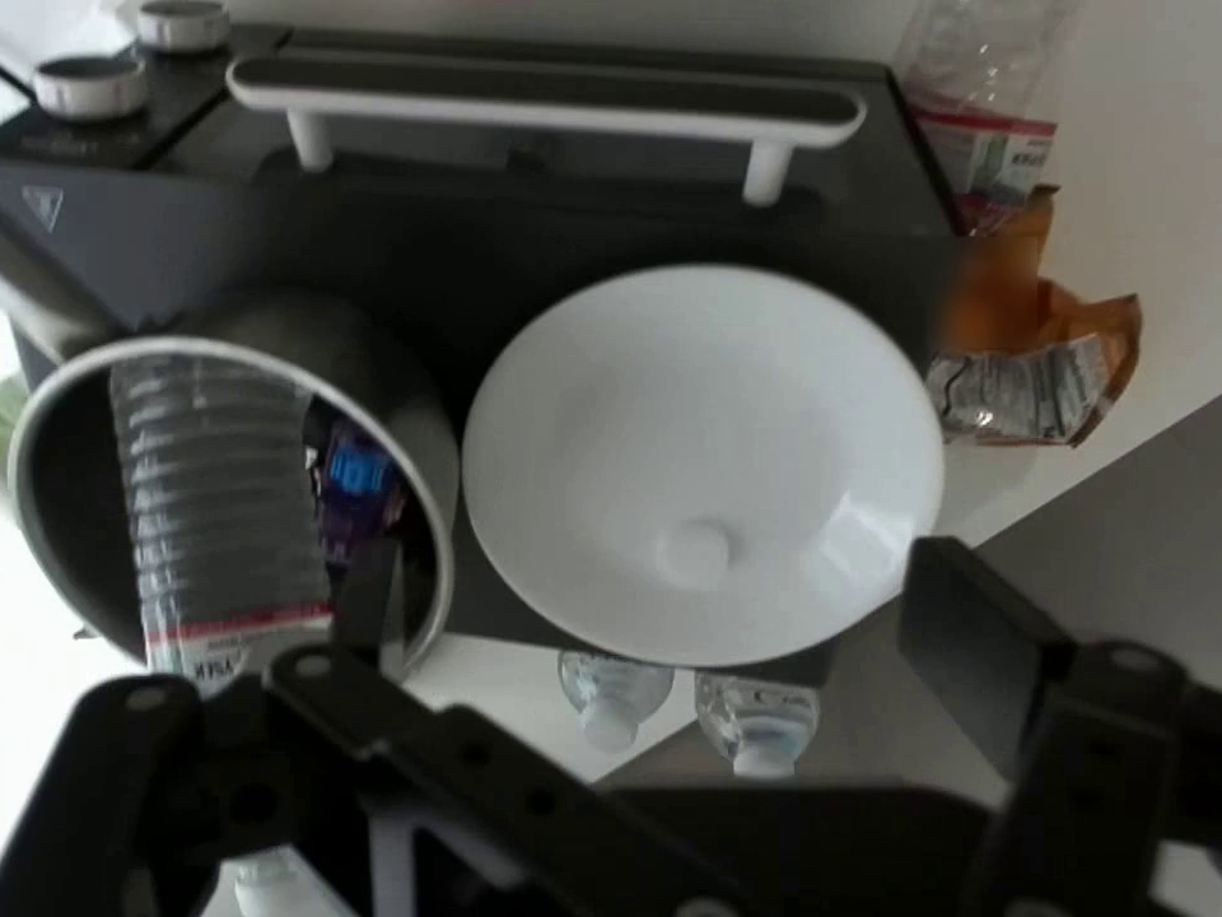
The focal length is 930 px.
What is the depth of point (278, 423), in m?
0.301
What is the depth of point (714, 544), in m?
0.362
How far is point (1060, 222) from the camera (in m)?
0.466
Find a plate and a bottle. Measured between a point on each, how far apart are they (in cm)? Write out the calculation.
Plate: at (703, 441), depth ~ 34.2 cm
Bottle: at (759, 715), depth ~ 46.9 cm
Gap across the image ~ 14.6 cm
Depth gap = 46.9 - 34.2 = 12.7 cm
Straight-line distance = sqrt(gap across the image**2 + depth gap**2) = sqrt(14.6**2 + 12.7**2) = 19.4 cm
